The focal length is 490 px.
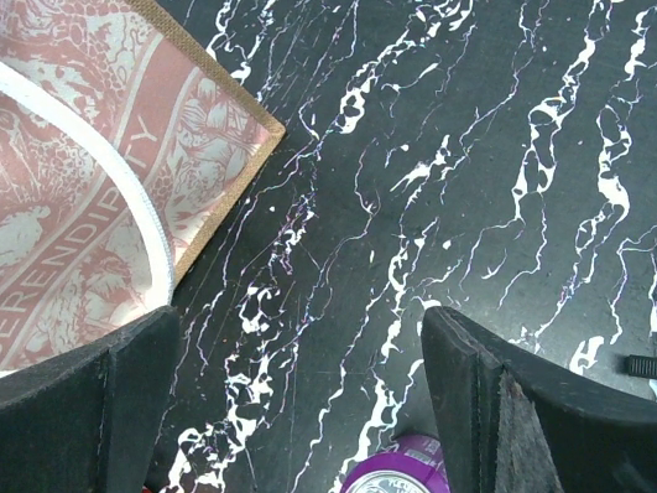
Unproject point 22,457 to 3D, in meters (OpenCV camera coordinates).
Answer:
(-0.043, 0.030, 0.067)

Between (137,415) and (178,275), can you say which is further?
(178,275)

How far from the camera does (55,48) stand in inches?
10.39

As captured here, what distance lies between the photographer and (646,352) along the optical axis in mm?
316

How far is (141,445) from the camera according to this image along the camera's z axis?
0.376 feet

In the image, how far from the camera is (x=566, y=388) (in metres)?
0.082

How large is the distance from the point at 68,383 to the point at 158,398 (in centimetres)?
4.8

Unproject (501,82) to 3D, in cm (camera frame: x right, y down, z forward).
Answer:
(14.0, -13.2, 39.4)

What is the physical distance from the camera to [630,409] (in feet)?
0.226

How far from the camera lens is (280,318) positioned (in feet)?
1.329

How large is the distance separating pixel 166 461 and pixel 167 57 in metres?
0.321

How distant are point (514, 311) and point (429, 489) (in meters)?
0.158

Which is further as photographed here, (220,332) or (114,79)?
(220,332)

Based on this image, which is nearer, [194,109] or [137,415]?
[137,415]

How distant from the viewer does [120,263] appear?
15.41 inches

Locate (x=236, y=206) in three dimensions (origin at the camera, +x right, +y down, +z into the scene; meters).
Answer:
(-0.084, -0.037, 0.447)

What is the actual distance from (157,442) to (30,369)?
0.367m

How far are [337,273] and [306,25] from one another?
247mm

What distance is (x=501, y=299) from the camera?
1.159 feet

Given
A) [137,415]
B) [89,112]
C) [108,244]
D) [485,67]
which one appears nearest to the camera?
[137,415]

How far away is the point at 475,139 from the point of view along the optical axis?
1.278ft

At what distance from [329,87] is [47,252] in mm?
270

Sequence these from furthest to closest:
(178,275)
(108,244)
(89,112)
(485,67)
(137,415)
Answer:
(178,275) → (485,67) → (108,244) → (89,112) → (137,415)
